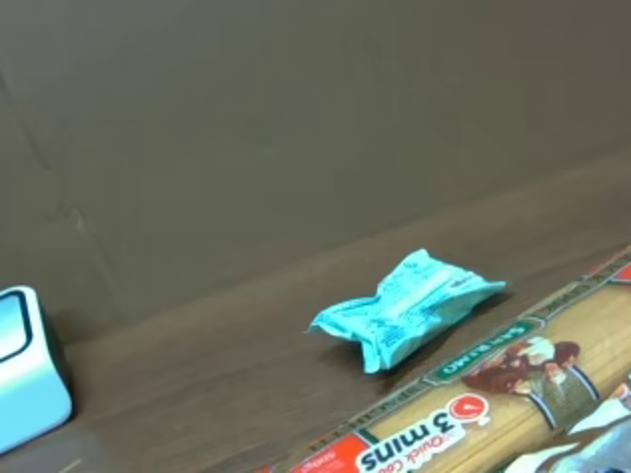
- the surface at 340,98 depth from viewpoint: 597 millimetres
- the surface at 618,416 z distance from camera: 311 millimetres
- farther from camera (the surface at 310,472 vs the surface at 162,134): The surface at 162,134
- estimated 3D distance, the surface at 618,416 to the surface at 208,366: 308 millimetres
- nearer of the surface at 482,370 and the surface at 208,366: The surface at 482,370
- the surface at 310,472 to the surface at 482,370 dist: 109 millimetres
